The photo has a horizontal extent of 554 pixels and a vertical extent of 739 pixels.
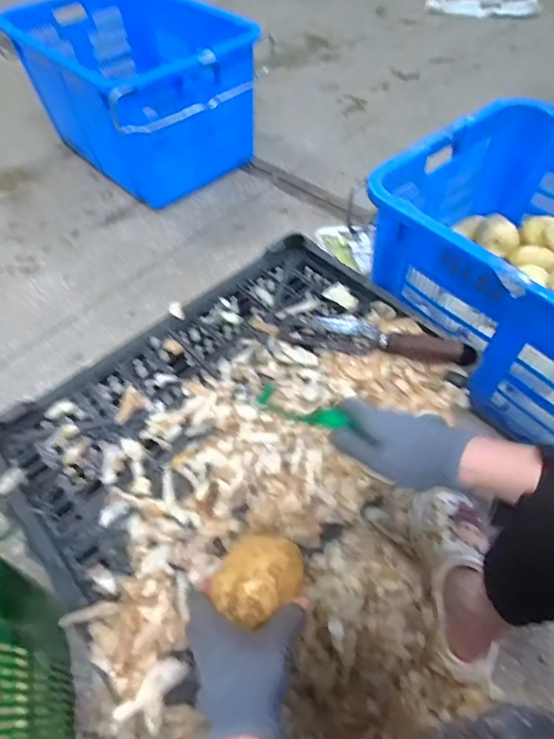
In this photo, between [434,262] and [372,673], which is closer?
[372,673]

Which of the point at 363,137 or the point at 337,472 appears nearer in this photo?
the point at 337,472

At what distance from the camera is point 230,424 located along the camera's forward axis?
572mm

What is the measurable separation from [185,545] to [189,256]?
2.639 feet

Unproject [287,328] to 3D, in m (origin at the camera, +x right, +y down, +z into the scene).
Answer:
(0.015, -0.060, 0.652)

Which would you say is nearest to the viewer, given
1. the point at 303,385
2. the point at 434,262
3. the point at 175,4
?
the point at 303,385

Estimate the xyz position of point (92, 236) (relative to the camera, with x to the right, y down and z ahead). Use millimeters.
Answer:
(-487, -351, 1188)

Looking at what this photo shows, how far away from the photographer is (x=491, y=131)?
0.934 meters

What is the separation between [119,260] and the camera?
111.8cm

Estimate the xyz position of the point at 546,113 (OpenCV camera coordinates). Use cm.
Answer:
(47.1, -44.8, 77.2)

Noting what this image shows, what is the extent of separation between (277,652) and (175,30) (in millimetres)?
1592

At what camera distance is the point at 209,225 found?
1205 millimetres

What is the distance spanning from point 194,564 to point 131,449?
0.157 m

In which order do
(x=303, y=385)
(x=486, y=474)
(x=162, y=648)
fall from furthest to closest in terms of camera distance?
(x=303, y=385) → (x=162, y=648) → (x=486, y=474)

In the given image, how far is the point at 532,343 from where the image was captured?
2.126 ft

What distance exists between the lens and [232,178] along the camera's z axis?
131.4cm

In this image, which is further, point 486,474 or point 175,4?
point 175,4

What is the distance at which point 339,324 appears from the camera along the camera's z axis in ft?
2.222

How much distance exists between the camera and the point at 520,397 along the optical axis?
736mm

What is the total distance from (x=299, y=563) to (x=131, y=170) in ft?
3.741

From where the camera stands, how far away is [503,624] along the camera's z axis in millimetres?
563

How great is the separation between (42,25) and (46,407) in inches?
50.57

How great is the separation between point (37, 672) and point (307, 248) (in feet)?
2.189
